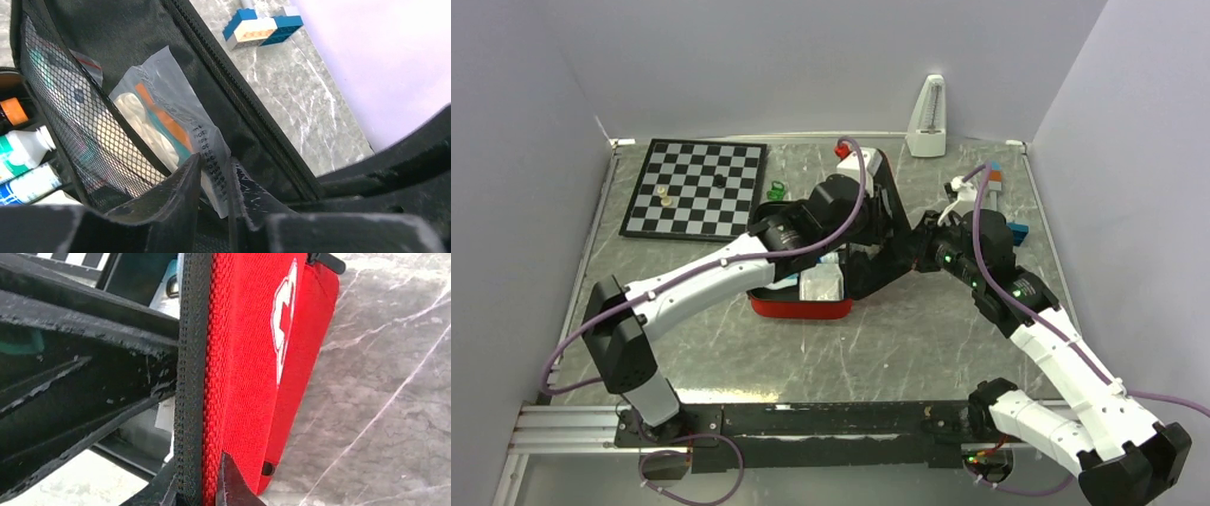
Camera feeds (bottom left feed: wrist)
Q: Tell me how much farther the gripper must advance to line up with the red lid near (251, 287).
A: 3.6 centimetres ahead.
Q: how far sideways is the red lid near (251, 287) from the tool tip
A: Probably 1.6 centimetres right.
